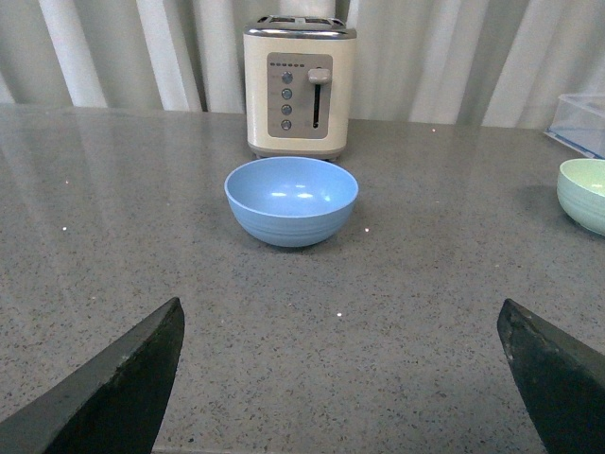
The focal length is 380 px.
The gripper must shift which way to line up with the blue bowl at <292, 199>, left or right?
Hmm, left.
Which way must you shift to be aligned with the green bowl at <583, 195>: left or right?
Right, judging by the image.
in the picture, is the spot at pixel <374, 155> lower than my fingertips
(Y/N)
N.
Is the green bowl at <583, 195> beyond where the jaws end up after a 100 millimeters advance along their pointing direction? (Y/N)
Y
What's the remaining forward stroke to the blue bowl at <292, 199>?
Roughly 320 millimeters ahead of the tips.
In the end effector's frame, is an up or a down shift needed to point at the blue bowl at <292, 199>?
In the gripper's own frame, the vertical direction toward the blue bowl at <292, 199> is down.
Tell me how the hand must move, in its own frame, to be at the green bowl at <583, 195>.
The gripper should go 293 millimeters right, 96 millimeters down and 288 millimeters forward.
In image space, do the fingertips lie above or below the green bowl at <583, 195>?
In the 2D image, the fingertips are below the green bowl at <583, 195>.
